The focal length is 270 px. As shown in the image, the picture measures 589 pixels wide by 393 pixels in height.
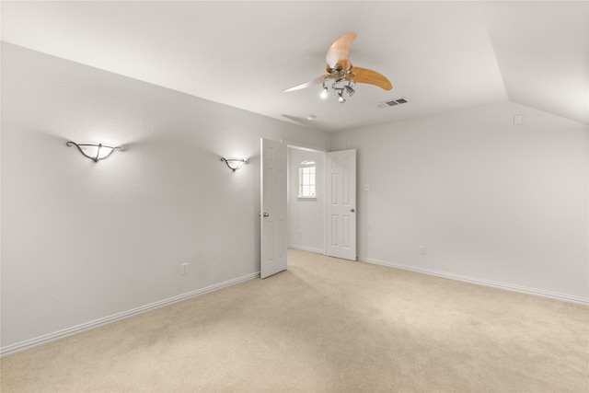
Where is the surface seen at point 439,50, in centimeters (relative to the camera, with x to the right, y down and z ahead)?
(124, -125, 230)

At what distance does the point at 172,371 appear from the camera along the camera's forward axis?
1.99 meters

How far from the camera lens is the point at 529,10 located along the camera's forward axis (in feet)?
5.22

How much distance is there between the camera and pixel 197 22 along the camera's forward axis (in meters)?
1.96

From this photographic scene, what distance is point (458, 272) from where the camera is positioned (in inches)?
159

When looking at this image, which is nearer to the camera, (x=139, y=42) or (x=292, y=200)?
(x=139, y=42)

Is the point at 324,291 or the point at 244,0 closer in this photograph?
the point at 244,0

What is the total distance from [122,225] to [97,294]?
2.25 feet

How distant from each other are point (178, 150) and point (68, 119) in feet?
3.43

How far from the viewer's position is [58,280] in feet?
8.00

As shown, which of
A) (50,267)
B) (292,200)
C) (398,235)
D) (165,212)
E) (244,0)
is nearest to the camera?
(244,0)

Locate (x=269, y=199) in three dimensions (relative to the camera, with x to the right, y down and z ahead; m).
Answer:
(-0.39, 0.04, 4.21)

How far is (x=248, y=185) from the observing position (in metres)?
4.06

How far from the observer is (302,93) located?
3344 millimetres

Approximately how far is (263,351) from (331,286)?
1.70 metres

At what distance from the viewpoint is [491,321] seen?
2730 millimetres

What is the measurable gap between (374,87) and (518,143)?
2.14 m

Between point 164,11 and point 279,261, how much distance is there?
352 centimetres

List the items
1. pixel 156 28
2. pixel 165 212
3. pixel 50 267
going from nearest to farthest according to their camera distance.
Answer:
pixel 156 28 < pixel 50 267 < pixel 165 212

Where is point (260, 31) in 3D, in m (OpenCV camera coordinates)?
(-0.26, -1.26, 2.06)

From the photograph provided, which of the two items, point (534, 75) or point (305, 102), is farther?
point (305, 102)

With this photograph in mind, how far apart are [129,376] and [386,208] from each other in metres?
4.17

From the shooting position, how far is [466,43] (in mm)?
2189
